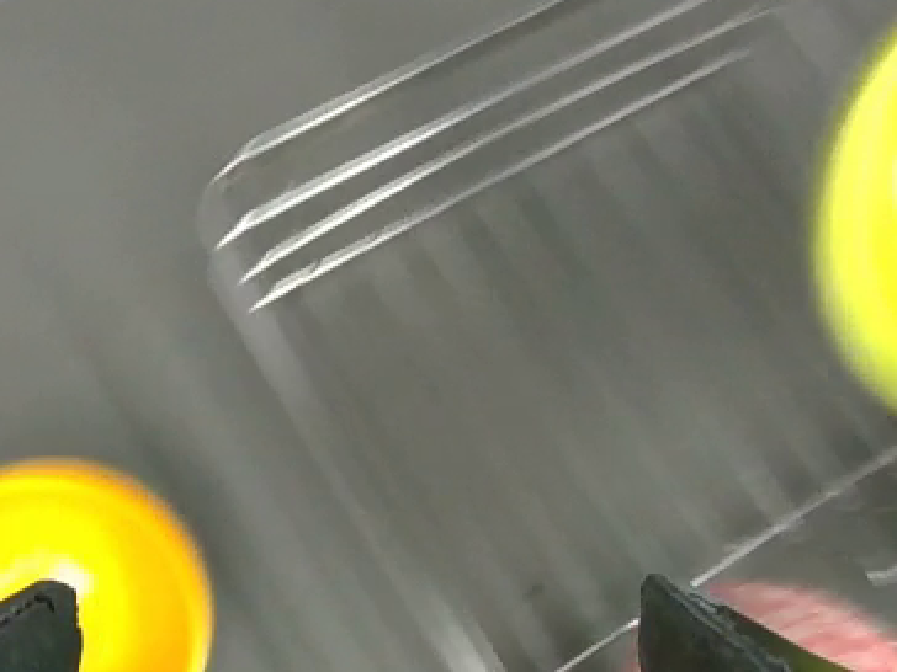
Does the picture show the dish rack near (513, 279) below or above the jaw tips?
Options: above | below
above
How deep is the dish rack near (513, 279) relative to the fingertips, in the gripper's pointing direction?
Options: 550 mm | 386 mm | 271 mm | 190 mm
271 mm
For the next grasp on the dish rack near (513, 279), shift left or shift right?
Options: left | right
right
